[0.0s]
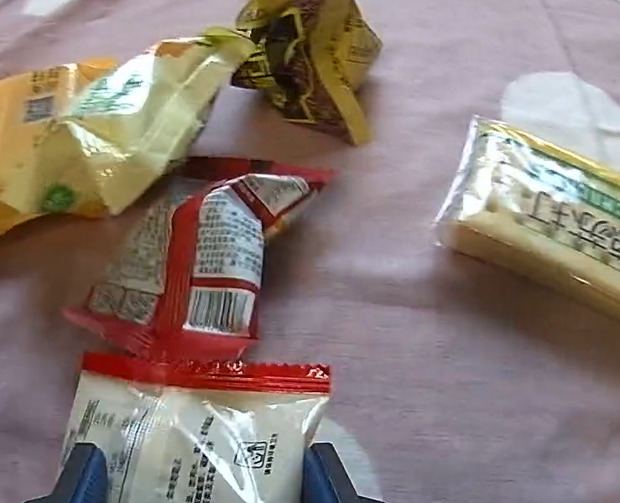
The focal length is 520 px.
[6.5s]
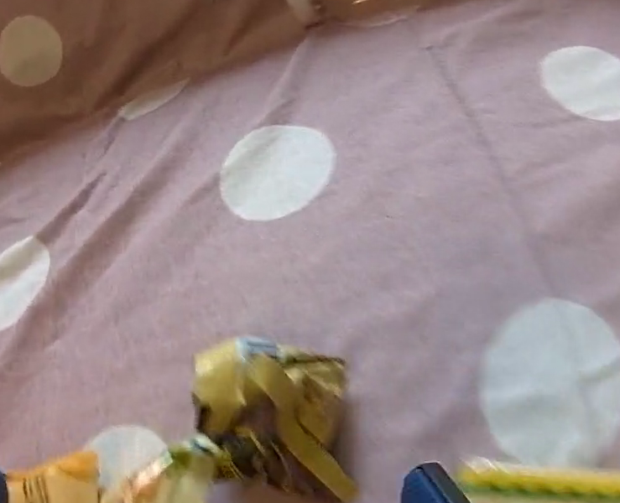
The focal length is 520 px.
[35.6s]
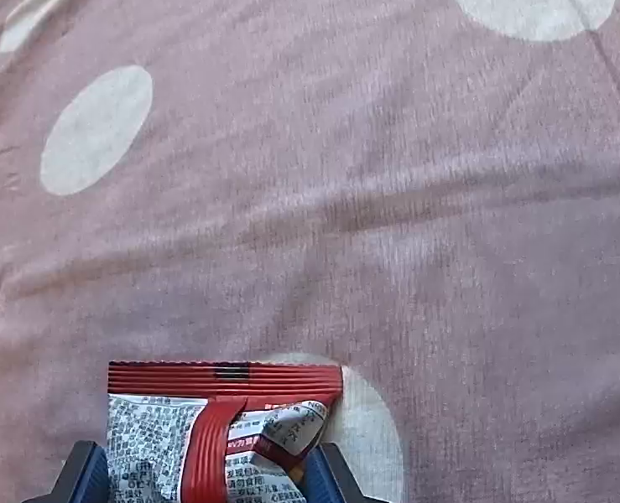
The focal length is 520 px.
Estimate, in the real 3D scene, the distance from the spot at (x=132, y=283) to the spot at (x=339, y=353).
0.080 m
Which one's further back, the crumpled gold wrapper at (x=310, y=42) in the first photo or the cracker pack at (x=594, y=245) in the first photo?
The crumpled gold wrapper
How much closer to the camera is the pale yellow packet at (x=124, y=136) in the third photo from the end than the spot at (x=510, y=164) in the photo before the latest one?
0.119 m
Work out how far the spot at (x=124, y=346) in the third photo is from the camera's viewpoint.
0.159 m
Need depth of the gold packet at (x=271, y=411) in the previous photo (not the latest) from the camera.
0.158 m
